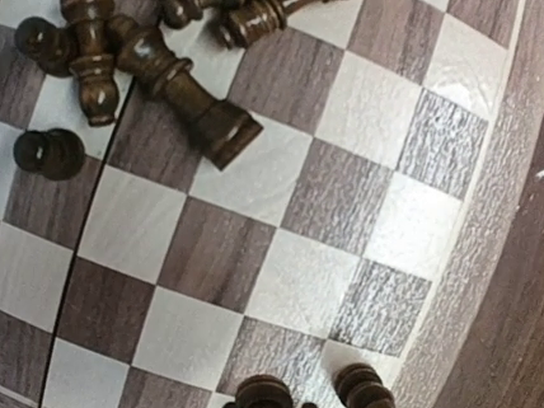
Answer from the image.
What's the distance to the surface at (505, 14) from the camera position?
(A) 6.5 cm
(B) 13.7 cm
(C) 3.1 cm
B

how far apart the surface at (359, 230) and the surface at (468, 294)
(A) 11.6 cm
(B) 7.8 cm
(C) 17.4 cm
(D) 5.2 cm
D

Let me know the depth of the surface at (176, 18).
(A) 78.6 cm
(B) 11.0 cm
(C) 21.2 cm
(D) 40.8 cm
B

